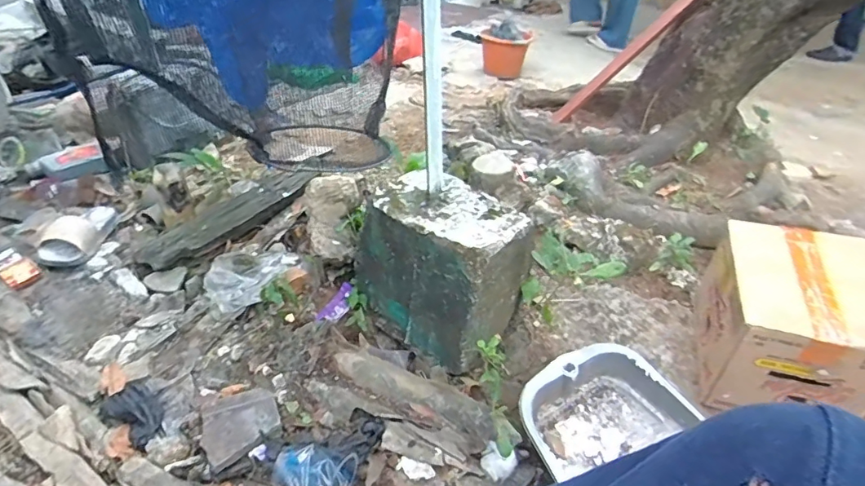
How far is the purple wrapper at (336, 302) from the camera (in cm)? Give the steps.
Endpoints: (350, 283), (318, 320)
Real size ≈ 10.9 cm
Size in pixels = sqrt((350 - 318)^2 + (320 - 283)^2) = 49 px
Focal length ≈ 480 px
Depth = focal length * real size / size in pixels = 480 * 10.9 / 49 = 106.8 cm
